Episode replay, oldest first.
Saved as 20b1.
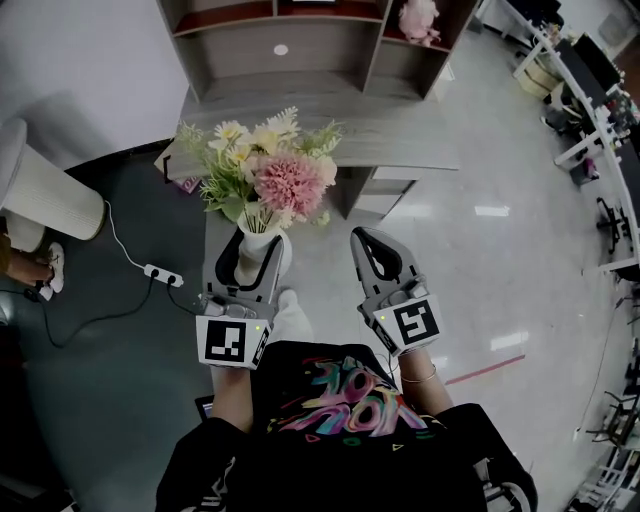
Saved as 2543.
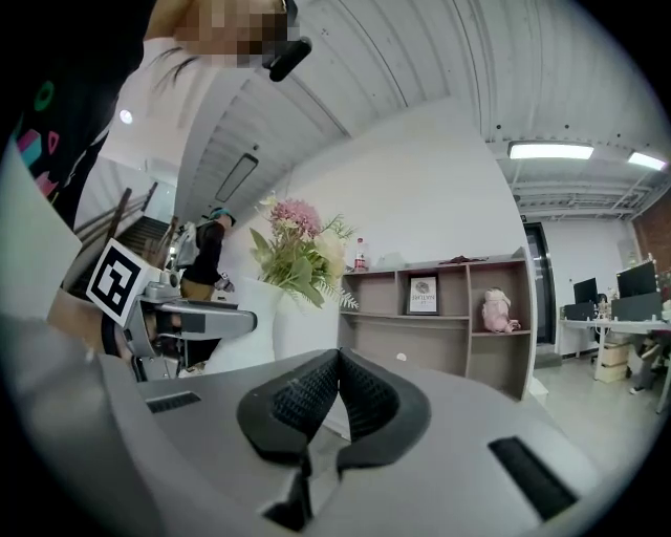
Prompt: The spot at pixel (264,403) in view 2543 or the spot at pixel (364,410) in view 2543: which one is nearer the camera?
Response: The spot at pixel (264,403) in view 2543.

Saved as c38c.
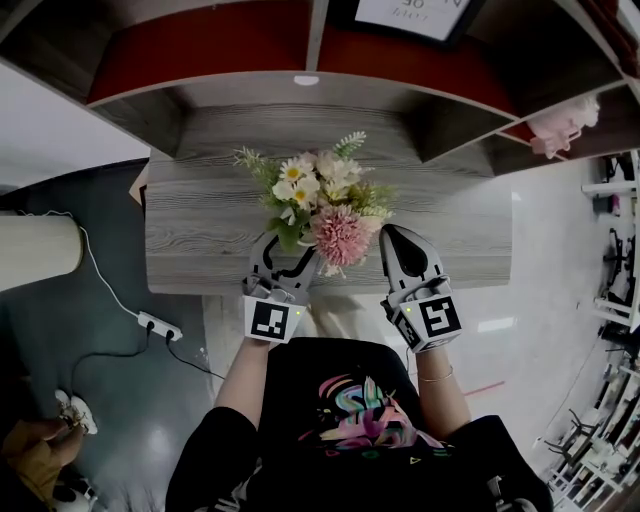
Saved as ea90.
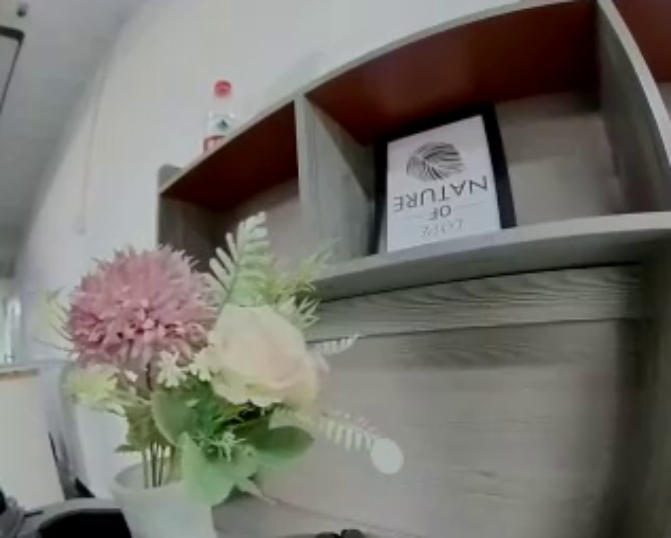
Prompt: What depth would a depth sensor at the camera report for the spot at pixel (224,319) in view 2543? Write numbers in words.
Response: One hundred four millimetres.

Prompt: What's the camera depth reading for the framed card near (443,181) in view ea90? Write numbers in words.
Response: Three hundred eighty-three millimetres.

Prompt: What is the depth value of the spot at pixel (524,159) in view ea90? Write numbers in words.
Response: Three hundred sixty-seven millimetres.

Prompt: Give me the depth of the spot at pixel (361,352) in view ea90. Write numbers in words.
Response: Four hundred forty-four millimetres.

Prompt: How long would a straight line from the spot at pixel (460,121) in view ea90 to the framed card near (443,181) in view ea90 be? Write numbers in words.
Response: Ninety-two millimetres.

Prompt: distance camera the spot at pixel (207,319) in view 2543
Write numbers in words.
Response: Ninety-four millimetres.

